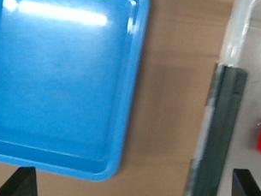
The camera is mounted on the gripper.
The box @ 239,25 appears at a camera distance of 14 inches.
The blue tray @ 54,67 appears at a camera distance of 22 inches.
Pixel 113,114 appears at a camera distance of 22 inches.
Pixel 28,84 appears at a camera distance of 23 inches.
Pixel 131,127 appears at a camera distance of 23 inches.
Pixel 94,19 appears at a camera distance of 21 inches.
